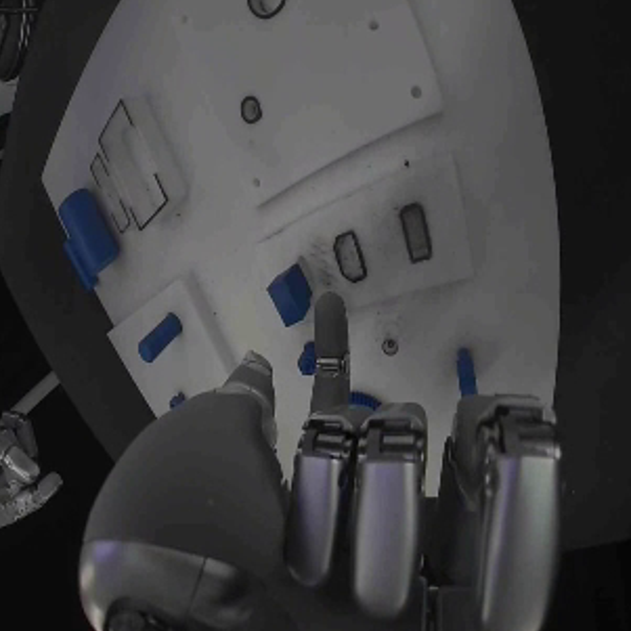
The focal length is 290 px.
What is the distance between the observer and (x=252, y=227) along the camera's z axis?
17.6 cm

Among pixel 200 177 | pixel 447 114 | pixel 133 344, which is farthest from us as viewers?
pixel 133 344

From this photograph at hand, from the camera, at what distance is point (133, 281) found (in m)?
0.23

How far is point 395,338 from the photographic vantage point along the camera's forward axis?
0.528 feet

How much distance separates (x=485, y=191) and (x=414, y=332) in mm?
76

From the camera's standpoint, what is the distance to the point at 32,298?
1.112 feet

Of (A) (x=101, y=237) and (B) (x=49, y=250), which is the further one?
(B) (x=49, y=250)

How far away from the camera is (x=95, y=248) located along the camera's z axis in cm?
19.4

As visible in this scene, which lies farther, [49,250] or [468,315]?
[49,250]

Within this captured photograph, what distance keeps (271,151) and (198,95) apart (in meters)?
0.06

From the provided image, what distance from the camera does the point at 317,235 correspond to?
15.7 cm

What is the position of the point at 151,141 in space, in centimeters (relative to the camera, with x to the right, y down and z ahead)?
(-10.1, -9.5, 15.6)

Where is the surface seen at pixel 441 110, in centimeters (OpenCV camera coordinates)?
(5.7, -7.5, 11.3)

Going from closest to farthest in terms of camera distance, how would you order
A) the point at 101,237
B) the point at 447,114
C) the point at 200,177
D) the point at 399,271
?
the point at 447,114
the point at 399,271
the point at 200,177
the point at 101,237

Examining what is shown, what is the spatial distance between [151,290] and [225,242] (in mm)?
94

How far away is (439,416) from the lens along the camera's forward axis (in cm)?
18.5

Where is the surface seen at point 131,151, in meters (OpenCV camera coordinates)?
(-0.118, -0.094, 0.157)

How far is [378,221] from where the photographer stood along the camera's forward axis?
144mm

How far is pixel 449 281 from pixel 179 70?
0.19 meters

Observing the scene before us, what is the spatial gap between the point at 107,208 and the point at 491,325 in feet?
0.96

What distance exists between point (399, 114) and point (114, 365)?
38.2cm

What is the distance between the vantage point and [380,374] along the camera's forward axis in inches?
7.44

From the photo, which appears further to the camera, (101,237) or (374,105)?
(101,237)
